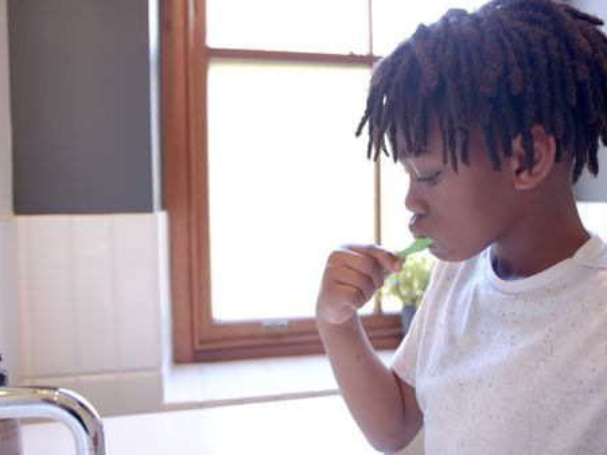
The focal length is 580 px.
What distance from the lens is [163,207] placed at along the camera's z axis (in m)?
1.42

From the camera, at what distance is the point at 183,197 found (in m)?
1.44

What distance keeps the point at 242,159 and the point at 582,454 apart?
1.15 m

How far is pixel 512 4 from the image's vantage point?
21.2 inches

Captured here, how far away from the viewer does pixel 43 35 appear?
1189 mm

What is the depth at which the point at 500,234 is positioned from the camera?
0.56 m

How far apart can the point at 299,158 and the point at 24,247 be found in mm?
671

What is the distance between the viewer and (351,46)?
1537 mm

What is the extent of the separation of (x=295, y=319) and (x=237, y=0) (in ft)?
2.72

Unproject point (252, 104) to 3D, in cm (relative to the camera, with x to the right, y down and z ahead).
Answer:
(-13, -32, 150)

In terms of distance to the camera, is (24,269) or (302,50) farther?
(302,50)

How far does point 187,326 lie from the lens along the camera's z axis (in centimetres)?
148

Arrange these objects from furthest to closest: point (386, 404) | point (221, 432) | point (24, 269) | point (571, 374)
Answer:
point (24, 269) > point (221, 432) > point (386, 404) > point (571, 374)

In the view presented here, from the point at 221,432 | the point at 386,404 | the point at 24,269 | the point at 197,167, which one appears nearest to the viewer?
the point at 386,404

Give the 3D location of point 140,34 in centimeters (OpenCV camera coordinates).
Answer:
(-33, -40, 122)

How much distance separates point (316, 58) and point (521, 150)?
3.54ft

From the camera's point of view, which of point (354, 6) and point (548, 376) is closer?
point (548, 376)

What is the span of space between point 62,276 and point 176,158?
0.39 meters

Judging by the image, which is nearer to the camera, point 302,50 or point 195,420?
point 195,420

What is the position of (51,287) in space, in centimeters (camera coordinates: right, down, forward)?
(-50, 12, 121)

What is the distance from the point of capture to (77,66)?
1.20m

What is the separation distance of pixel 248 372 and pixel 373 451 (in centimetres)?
59

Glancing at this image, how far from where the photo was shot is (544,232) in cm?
56
